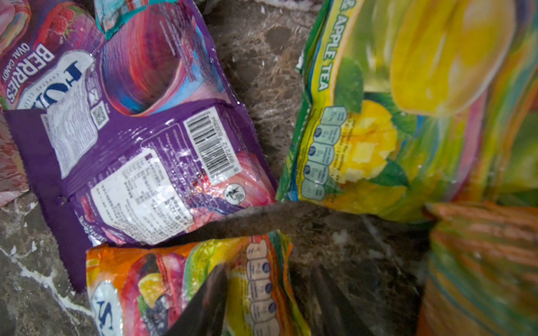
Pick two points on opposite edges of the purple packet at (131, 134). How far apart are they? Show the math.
Actual span ~ 11.5 cm
Edge pixels: (94, 52), (176, 235)
Span in pixels = sqrt((176 - 94)**2 + (235 - 52)**2) = 201 px
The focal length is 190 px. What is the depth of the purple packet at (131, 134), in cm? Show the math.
Distance = focal length * actual span / span in pixels = 190 * 11.5 / 201 = 10.9 cm
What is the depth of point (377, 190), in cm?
7.5
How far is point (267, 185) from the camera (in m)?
0.103
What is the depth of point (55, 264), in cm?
18.1
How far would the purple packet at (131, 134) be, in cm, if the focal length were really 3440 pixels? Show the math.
Distance = focal length * actual span / span in pixels = 3440 * 11.5 / 201 = 196.8 cm
